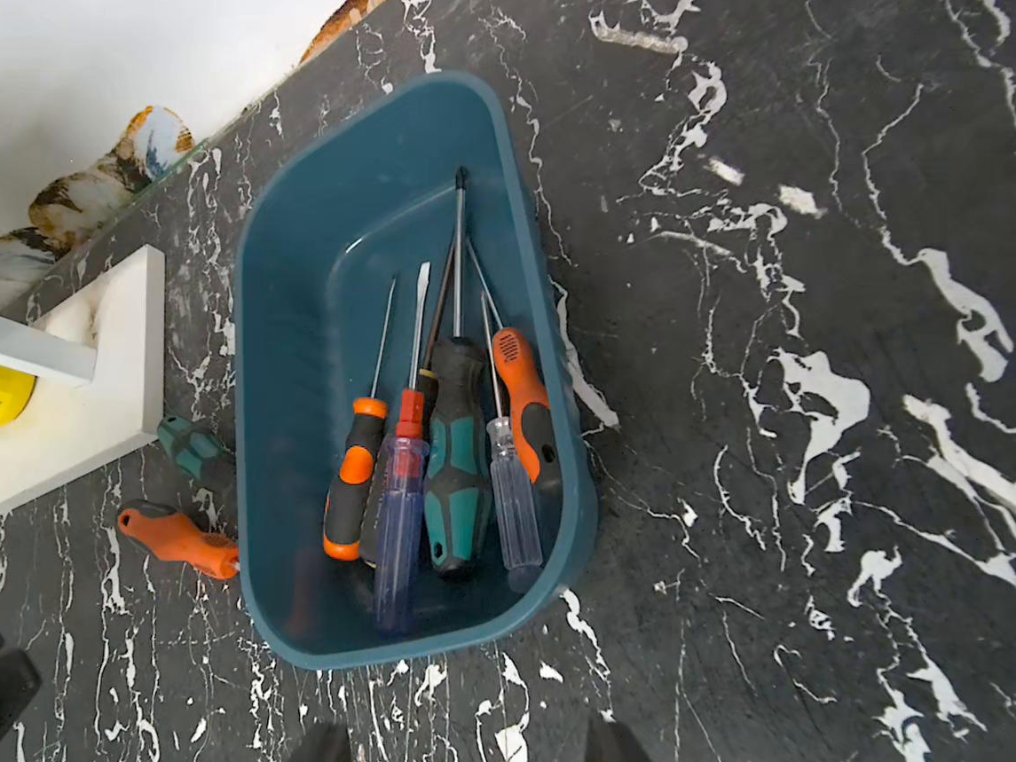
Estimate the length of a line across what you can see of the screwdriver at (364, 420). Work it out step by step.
Actual size: about 15.4 cm
Edge pixels: (336, 558), (394, 278)
Size in the image = sqrt((394 - 336)^2 + (558 - 278)^2) = 286 px
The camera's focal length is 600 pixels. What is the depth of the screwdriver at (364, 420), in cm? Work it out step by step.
Distance = focal length * actual size / size in the image = 600 * 15.4 / 286 = 32.3 cm
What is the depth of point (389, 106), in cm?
30.8
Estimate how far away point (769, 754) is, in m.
0.217
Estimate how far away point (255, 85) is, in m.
0.501
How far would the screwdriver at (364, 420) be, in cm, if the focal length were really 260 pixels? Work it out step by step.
Distance = focal length * actual size / size in the image = 260 * 15.4 / 286 = 14.0 cm
